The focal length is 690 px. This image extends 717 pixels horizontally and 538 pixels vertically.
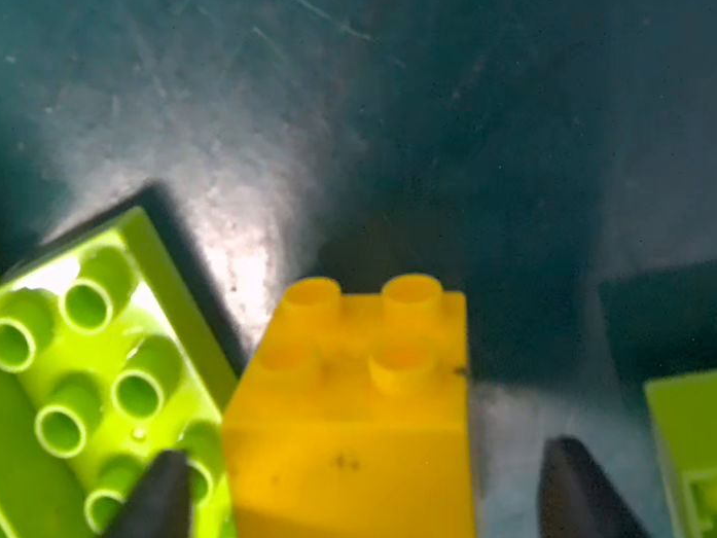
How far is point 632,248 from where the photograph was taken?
0.369ft

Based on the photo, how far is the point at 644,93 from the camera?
102mm

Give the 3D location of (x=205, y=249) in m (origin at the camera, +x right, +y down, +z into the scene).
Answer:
(-0.027, -0.004, 0.123)

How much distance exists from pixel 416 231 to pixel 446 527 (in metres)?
0.04

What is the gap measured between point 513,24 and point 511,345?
5.0 centimetres

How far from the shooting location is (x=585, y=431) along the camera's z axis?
0.13m

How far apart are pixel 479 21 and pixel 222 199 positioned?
5.1 cm

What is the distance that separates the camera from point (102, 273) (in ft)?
0.37

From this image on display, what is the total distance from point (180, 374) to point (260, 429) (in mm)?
39

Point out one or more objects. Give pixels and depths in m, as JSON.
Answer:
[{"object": "yellow sloped lego", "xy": [358, 479], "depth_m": 0.087}]

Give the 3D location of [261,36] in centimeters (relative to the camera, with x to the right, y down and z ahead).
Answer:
(-1.5, -3.5, 10.6)

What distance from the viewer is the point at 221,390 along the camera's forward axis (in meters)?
0.12

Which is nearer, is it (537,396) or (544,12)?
(544,12)

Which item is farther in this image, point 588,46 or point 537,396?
point 537,396

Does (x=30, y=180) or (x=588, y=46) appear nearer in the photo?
(x=588, y=46)

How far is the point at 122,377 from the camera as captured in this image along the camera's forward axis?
0.12m

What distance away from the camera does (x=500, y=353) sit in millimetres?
123

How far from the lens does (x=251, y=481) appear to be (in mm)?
90
